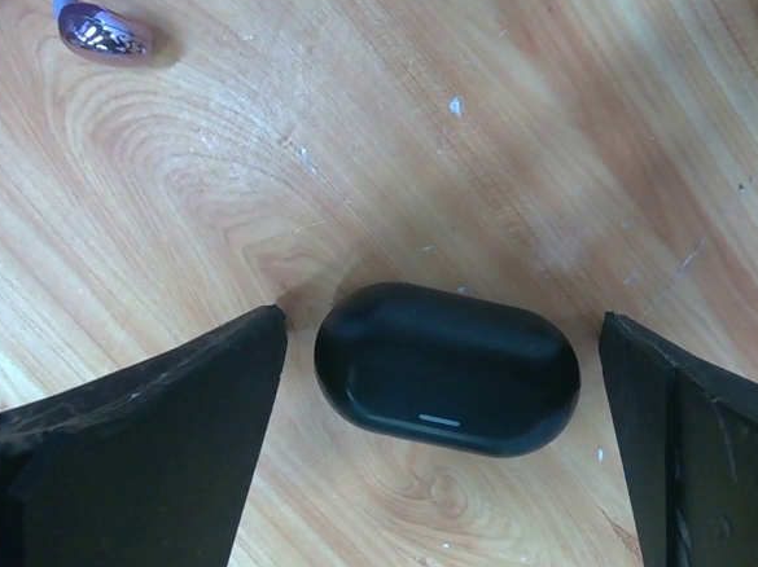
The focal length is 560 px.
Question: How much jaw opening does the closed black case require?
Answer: 0.037 metres

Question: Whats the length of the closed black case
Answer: 0.065 metres

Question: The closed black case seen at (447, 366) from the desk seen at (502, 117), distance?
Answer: 0.062 metres

